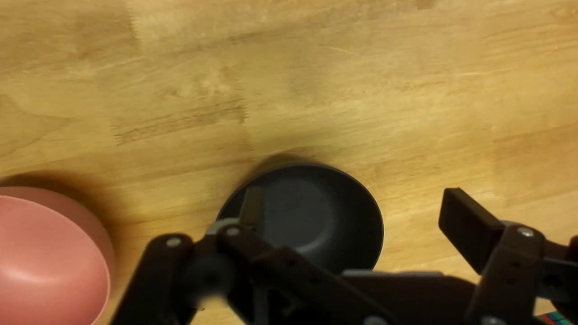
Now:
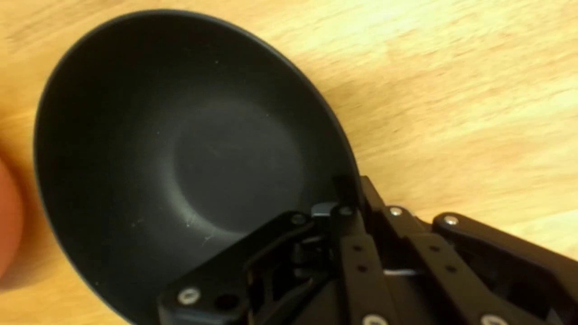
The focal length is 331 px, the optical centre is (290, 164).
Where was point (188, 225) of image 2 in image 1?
hidden
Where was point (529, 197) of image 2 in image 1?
[434, 249]
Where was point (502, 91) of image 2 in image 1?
[429, 195]
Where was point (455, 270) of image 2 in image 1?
on the gripper
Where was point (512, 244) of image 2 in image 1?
on the gripper
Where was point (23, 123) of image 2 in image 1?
[118, 193]
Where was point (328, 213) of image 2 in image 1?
on the gripper
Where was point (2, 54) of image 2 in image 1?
[109, 145]
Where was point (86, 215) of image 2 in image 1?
hidden
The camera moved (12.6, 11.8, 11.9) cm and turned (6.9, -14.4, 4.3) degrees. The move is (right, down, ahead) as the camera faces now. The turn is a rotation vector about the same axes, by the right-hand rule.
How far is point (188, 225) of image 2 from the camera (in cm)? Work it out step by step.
In image 1: hidden, so can't triangulate
Depth by eye ≈ 23.2 cm
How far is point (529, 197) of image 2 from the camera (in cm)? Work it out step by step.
In image 1: (434, 249)
Lens distortion: small
Without the rotation = (434, 249) rotated by (-6.9, 14.4, -4.3) degrees = (567, 295)
Parallax in y = 295 - 197 = 98 px
Pixels from centre = 295 - 164 = 131 px
Depth = (focal length × move down - pixels from centre × move ahead) / parallax = (331 × 11.8 - 131 × 11.9) / 98 = (3905.8 - 1558.9) / 98 = 2346.9 / 98 = 23.9 cm
